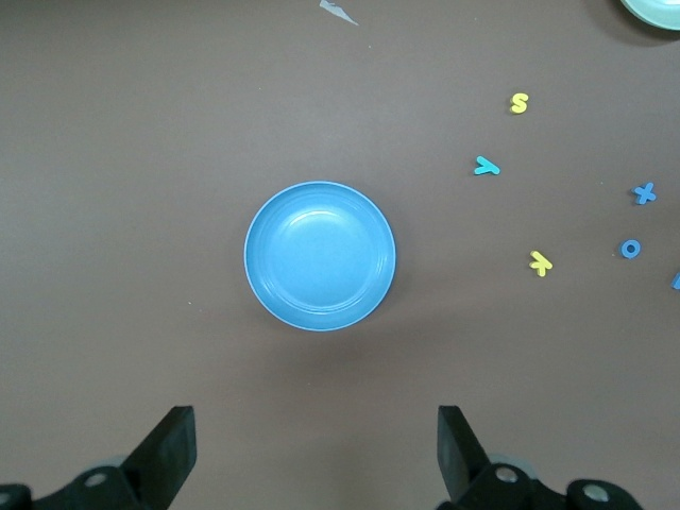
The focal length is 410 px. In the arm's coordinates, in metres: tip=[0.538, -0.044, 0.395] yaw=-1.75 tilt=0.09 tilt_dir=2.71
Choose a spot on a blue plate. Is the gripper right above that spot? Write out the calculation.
Blue plate: pixel (320, 254)
Where the gripper would land: (342, 255)
Error right in the image: about -0.029 m
Error up in the image: about 0.001 m
Image right, in the arm's axes = (cos(yaw), sin(yaw)) = (cos(-1.75), sin(-1.75)) = (-0.178, -0.984)
Image up, in the arm's axes = (-sin(yaw), cos(yaw)) = (0.984, -0.178)
Move = error right * image right + error up * image up = -0.029 * (-0.178, -0.984) + 0.001 * (0.984, -0.178) = (0.006, 0.028) m
New position = tip + move = (0.538, -0.044) + (0.006, 0.028) = (0.544, -0.016) m
Distance to move = sqrt(0.006^2 + 0.028^2) = 0.029 m
Lined up (within 0.02 m)? 0.029 >= 0.02, so no
